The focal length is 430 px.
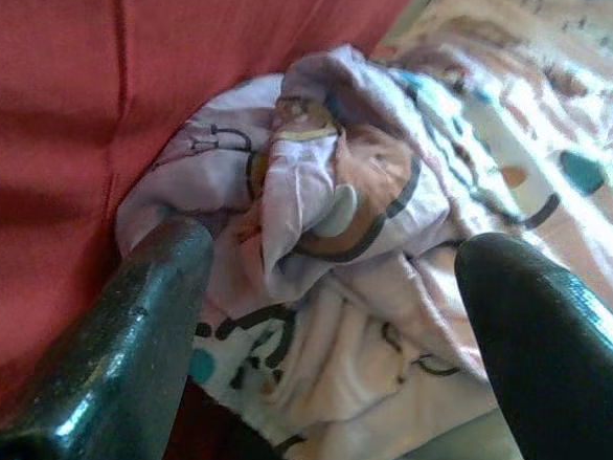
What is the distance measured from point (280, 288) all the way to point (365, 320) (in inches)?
2.75

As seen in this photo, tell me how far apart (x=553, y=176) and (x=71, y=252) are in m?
0.424

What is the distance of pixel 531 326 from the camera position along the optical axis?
0.244 ft

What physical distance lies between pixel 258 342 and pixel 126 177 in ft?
0.481

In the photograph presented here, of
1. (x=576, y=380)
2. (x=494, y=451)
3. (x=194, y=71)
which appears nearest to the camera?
(x=576, y=380)

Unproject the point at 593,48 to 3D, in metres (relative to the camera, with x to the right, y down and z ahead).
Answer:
(0.590, -0.372, 0.855)

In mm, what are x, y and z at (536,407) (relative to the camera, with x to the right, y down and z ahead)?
(40, 31, 74)

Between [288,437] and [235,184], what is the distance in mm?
198

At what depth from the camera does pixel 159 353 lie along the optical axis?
0.228 ft

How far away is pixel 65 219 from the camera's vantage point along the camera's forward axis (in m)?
0.226

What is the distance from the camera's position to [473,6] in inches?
37.47

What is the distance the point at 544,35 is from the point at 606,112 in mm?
416

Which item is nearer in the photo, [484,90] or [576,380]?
[576,380]

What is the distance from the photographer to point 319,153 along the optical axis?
0.914ft

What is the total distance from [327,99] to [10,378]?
288 millimetres

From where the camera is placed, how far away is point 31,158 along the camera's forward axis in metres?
0.169

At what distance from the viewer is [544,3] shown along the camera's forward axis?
1.012 meters

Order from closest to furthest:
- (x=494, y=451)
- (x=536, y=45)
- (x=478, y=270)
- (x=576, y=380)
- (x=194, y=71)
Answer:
(x=576, y=380)
(x=478, y=270)
(x=194, y=71)
(x=494, y=451)
(x=536, y=45)

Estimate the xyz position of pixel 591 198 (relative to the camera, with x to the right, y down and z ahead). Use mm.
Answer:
(292, -32, 428)

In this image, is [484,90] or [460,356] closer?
[460,356]

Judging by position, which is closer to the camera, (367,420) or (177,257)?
(177,257)

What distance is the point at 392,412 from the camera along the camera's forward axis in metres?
0.289

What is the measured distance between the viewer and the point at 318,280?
0.303 m
